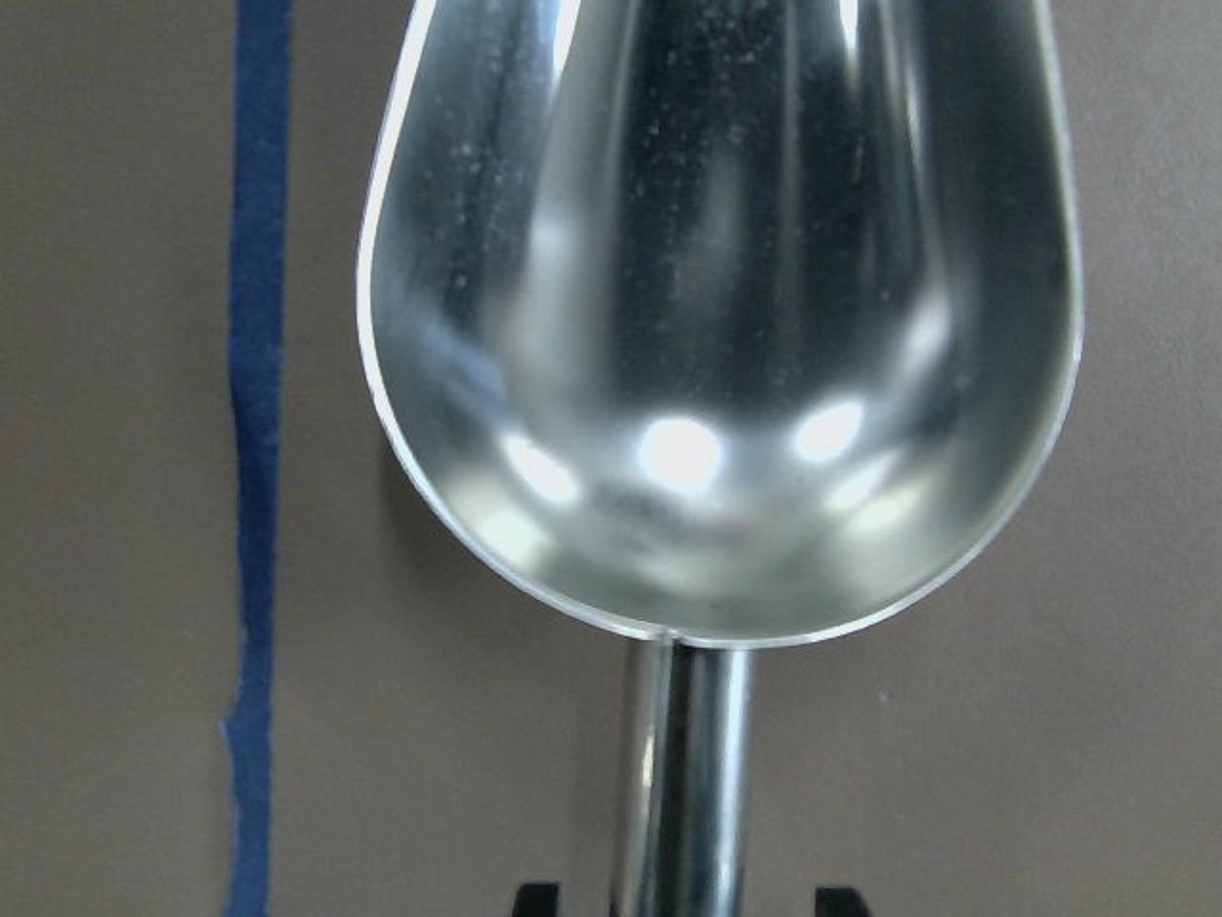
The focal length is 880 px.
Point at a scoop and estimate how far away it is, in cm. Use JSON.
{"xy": [718, 285], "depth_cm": 14.9}
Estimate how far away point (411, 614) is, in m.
0.167
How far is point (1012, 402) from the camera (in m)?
0.138
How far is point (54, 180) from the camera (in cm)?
15.6
